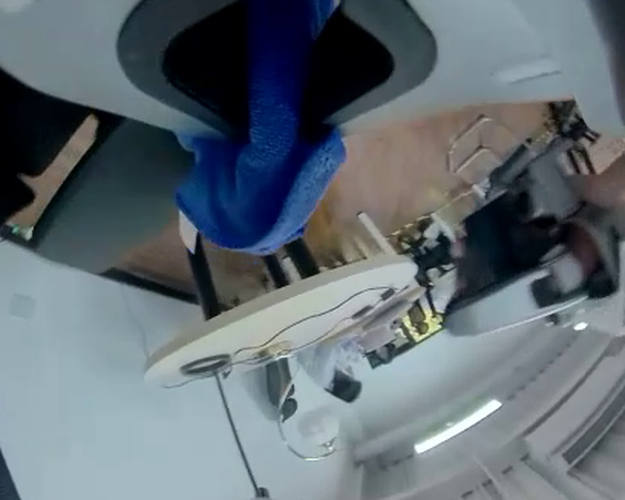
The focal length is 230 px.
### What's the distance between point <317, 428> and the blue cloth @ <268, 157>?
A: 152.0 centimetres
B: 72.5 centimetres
B: 72.5 centimetres

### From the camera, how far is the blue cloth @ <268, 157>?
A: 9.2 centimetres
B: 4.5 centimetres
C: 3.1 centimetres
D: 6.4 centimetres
A: 9.2 centimetres

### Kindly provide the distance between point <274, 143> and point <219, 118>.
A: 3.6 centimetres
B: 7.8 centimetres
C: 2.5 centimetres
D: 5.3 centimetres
C: 2.5 centimetres

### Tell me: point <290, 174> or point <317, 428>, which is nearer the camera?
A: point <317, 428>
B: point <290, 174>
B: point <290, 174>

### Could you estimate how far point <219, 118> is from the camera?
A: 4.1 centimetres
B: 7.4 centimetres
B: 7.4 centimetres

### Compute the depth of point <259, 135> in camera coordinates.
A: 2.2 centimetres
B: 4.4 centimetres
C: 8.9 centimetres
C: 8.9 centimetres

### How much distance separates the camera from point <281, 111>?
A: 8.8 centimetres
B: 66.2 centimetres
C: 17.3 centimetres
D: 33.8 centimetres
A: 8.8 centimetres

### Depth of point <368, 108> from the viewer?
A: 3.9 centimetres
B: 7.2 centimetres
B: 7.2 centimetres

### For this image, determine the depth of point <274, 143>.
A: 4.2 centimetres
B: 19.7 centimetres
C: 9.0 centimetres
C: 9.0 centimetres

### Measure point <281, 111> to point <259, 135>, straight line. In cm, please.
1.4 centimetres

